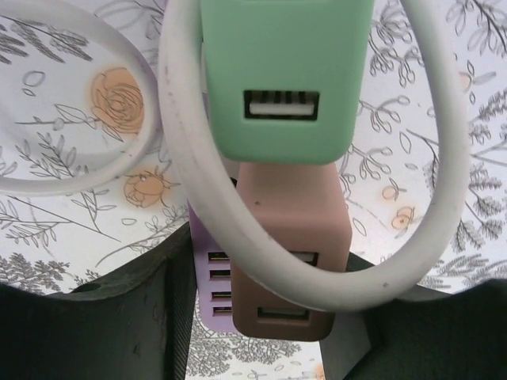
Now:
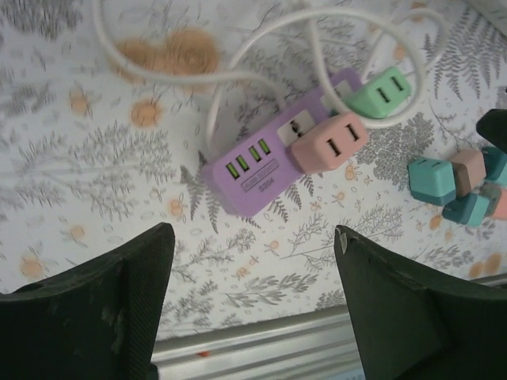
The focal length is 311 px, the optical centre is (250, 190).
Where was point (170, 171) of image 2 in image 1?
out of view
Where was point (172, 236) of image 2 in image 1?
on the gripper
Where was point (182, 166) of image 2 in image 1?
out of view
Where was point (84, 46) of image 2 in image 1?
[295, 365]
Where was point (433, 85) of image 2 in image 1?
out of view
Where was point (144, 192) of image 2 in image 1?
out of view
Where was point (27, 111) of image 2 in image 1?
out of view
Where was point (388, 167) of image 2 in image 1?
out of view
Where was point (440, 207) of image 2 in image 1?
out of view
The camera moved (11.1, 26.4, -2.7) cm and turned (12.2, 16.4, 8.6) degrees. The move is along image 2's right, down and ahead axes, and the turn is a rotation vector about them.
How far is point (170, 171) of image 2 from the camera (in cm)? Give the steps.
Same point in image 1: out of view, so can't triangulate
Depth by eye ≈ 25.9 cm
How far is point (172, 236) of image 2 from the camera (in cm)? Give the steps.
Same point in image 1: it moves with the camera, so can't triangulate
Depth by eye ≈ 14.7 cm
